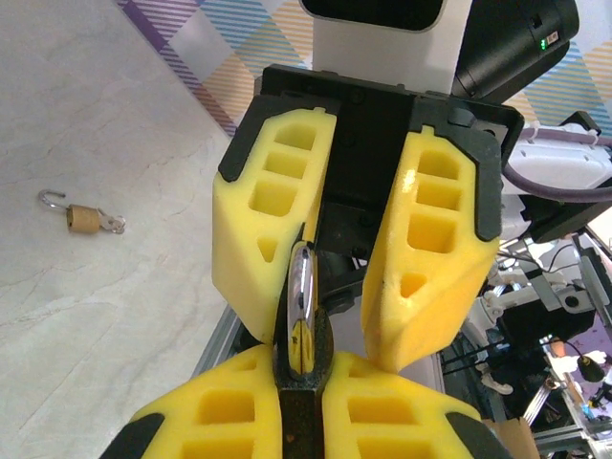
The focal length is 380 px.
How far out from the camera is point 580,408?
3104mm

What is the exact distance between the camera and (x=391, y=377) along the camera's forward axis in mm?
76

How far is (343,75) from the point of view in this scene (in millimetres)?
139

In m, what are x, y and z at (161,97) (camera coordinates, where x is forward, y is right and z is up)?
(0.552, -0.206, 0.198)

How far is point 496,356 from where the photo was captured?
339.8cm

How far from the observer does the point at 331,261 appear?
1.422 feet

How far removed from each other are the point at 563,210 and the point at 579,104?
13.10 inches

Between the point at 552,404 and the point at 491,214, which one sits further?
the point at 552,404

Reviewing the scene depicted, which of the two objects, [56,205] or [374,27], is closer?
[374,27]

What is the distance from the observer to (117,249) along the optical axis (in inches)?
14.46

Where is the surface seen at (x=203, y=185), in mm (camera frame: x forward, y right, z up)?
(529, -137, 63)

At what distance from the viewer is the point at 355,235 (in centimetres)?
15.2

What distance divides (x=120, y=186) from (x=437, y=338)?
0.403 metres

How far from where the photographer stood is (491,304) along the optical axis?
132.8 centimetres

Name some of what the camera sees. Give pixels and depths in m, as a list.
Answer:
- small brass padlock (83, 219): 0.342 m
- dark padlock (300, 426): 0.070 m

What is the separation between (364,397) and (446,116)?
0.085 m

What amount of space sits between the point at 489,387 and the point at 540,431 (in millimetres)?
473
